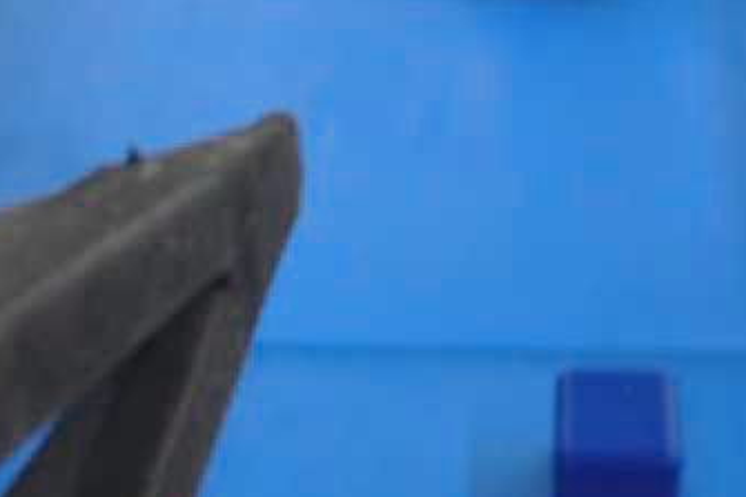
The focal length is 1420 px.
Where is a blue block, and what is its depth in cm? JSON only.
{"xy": [620, 417], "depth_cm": 44.1}
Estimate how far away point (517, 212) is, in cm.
59.0
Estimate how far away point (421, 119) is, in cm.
64.3
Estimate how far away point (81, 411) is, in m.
0.14
